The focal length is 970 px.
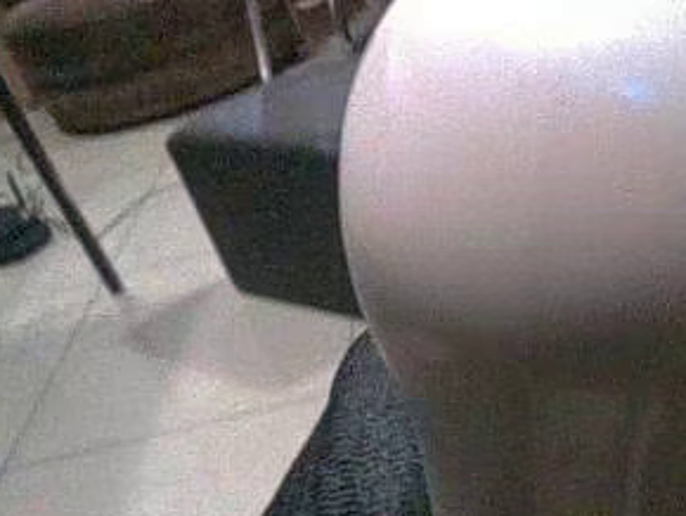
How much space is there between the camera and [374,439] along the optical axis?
66mm

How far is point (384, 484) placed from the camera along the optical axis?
0.063 meters

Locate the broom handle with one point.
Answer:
(590,308)

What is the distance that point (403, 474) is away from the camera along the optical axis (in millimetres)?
63

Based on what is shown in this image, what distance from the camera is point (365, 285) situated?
5.9cm

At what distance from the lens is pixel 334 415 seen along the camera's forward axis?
74 millimetres
